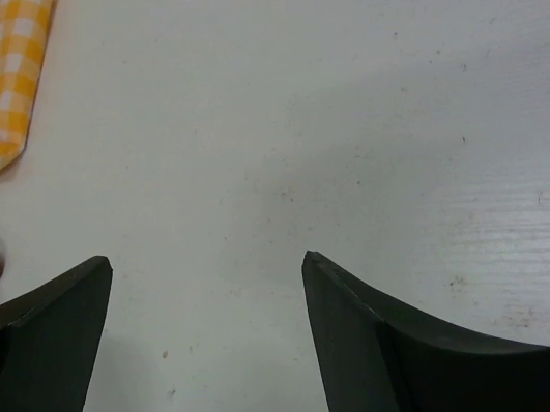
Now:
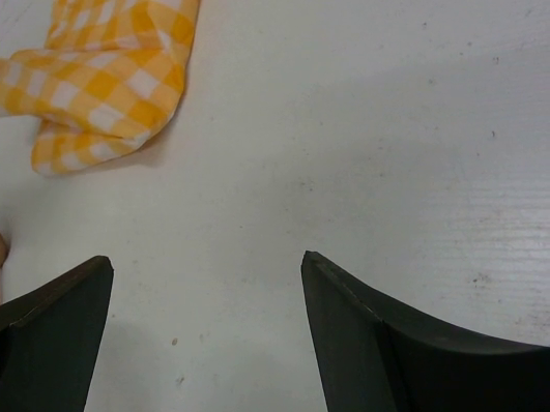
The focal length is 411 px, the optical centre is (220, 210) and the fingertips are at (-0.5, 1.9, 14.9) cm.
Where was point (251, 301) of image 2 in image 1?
[238, 311]
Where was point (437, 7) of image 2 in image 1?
[407, 17]
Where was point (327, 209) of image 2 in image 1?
[308, 218]
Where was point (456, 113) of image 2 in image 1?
[428, 120]
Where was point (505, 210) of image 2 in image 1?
[478, 214]
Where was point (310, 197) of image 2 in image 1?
[291, 206]
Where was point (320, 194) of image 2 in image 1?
[301, 203]
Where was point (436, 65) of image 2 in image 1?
[408, 74]
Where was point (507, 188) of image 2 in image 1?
[478, 193]
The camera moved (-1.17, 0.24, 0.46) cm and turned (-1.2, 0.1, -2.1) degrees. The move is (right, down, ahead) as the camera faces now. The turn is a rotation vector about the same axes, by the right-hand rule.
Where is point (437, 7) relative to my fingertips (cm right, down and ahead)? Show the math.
Match in image 1: (407, 17)
Lens distortion: small
Without the rotation = (407, 17) rotated by (1.2, -0.1, 2.1) degrees = (415, 14)
Shift in x = 415 - 437 = -22 px
Pixels from centre = 415 - 220 = 195 px
Depth = (focal length * move right - pixels from centre * move ahead) / shift = (411 * (-1.17) - 195 * 0.46) / (-22) = (-480.87 - 89.7) / (-22) = -570.57 / (-22) = 25.9 cm
Right of the camera: about 13.8 cm
Down from the camera: about -12.9 cm
Offset = (right, down, depth) - fingertips = (13.8, -12.9, 25.9) - (-0.5, 1.9, 14.9) = (14.3, -14.8, 11.0) cm
Between the fingers? no
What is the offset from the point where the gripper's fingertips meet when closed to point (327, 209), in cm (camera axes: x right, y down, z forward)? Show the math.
Match in image 1: (308, 218)
Lens distortion: small
Without the rotation = (308, 218) rotated by (1.2, -0.1, 2.1) degrees = (307, 213)
Shift in x = 307 - 327 = -20 px
Pixels from centre = 307 - 220 = 87 px
Depth = (focal length * move right - pixels from centre * move ahead) / shift = (411 * (-1.17) - 87 * 0.46) / (-20) = (-480.87 - 40.02) / (-20) = -520.89 / (-20) = 26.0 cm
Right of the camera = (x - centre x) * depth / focal length = (327 - 220) * 26.0 / 411 = 6.8 cm
Down from the camera = (y - centre y) * depth / focal length = (209 - 210) * 26.0 / 411 = -0.1 cm
Offset = (right, down, depth) - fingertips = (6.8, -0.1, 26.0) - (-0.5, 1.9, 14.9) = (7.3, -2.0, 11.1) cm
Between the fingers? no
